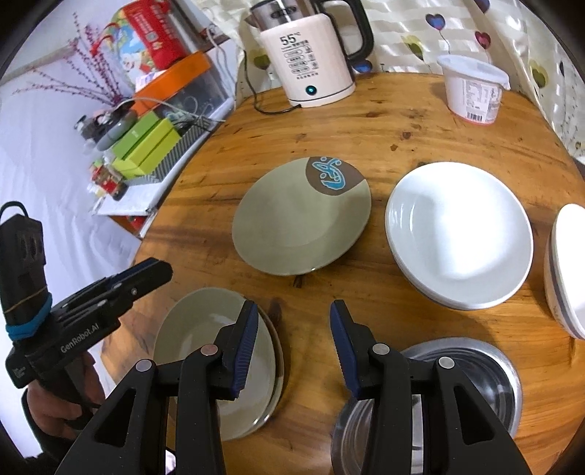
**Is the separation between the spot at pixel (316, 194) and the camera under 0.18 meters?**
nope

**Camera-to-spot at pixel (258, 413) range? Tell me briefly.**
Estimated at 0.145 meters.

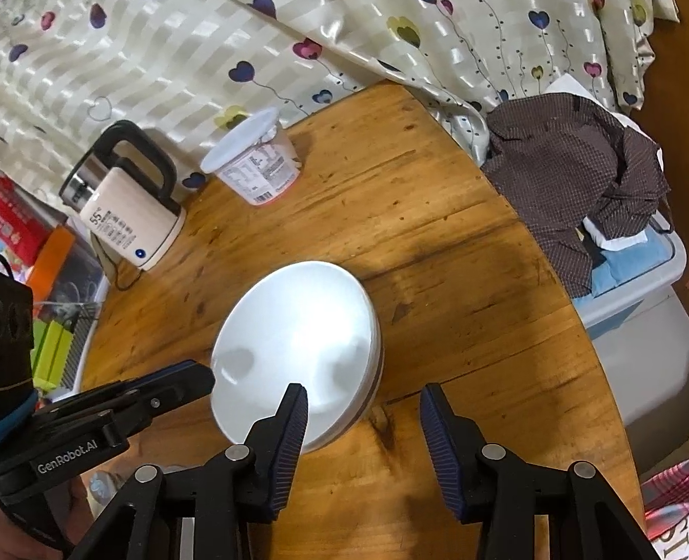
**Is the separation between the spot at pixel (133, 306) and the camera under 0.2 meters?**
nope

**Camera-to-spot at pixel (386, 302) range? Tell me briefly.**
Estimated at 0.221 meters.

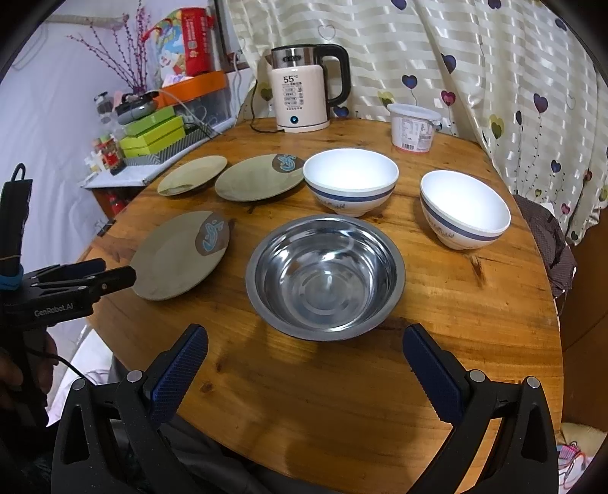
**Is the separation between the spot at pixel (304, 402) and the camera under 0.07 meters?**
nope

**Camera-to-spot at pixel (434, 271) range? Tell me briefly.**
Estimated at 0.215 meters.

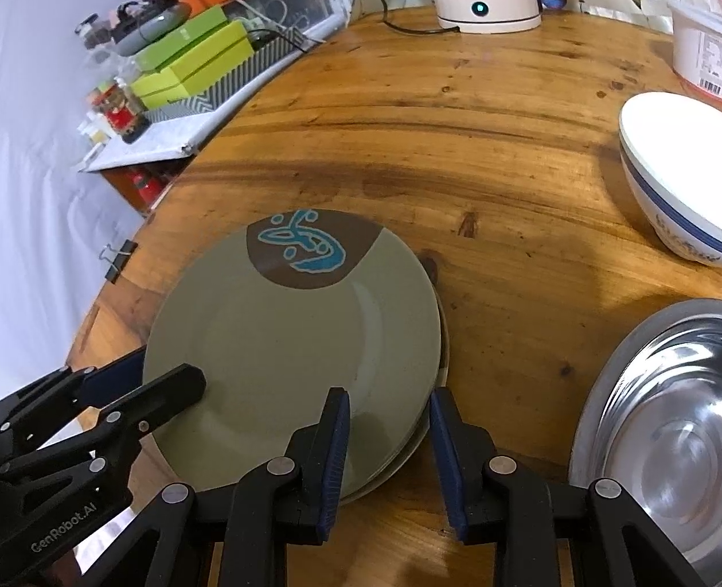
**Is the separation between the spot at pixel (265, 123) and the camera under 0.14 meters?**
nope

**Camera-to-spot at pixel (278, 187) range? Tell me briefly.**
Estimated at 0.269 meters.

